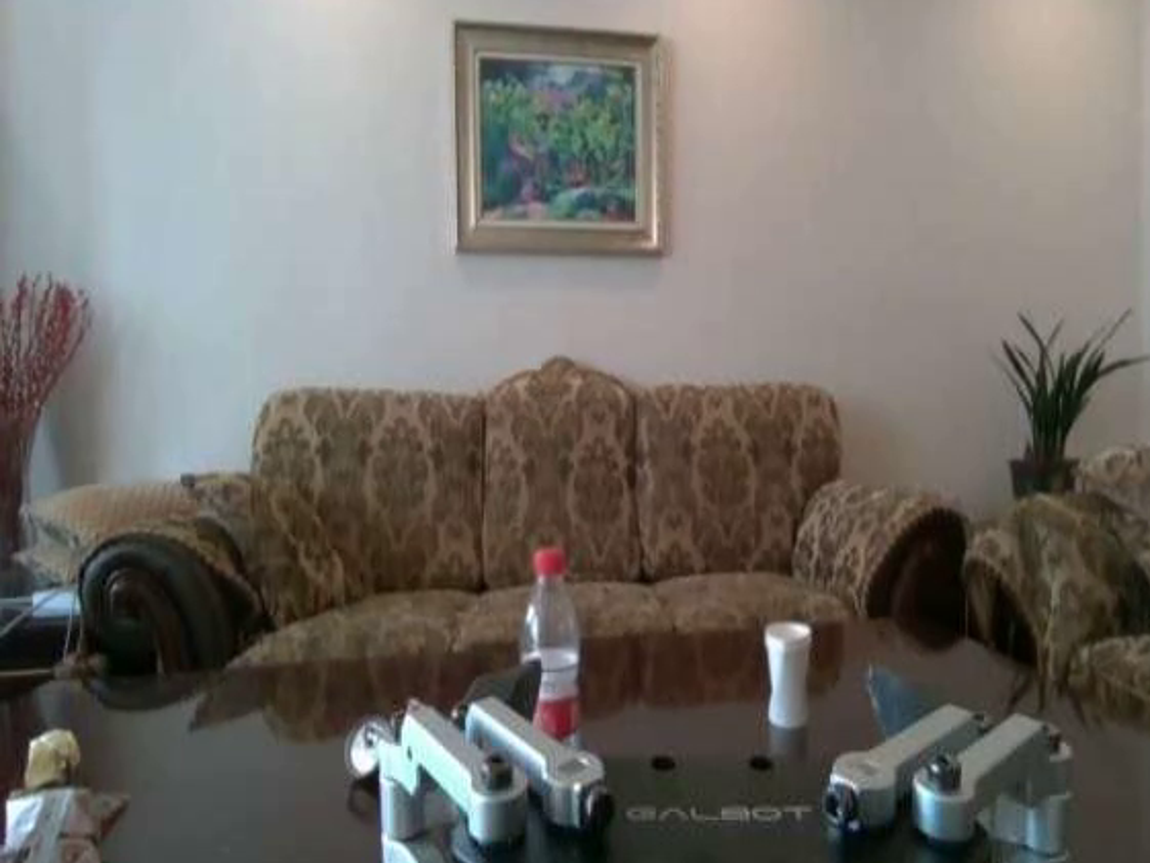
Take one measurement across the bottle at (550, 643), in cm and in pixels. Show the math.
Actual span ≈ 6.2 cm
Edges: (521, 643), (579, 643)
Apparent span = 579 − 521 = 58 px
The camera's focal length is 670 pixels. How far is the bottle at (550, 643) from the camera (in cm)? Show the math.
Depth = focal length × actual span ÷ apparent span = 670 × 6.2 ÷ 58 = 71.6 cm
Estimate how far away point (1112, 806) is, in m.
0.71
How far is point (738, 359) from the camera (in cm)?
271.2
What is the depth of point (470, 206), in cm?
254.1
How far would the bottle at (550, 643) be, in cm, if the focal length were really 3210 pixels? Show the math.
Depth = focal length × actual span ÷ apparent span = 3210 × 6.2 ÷ 58 = 343.1 cm
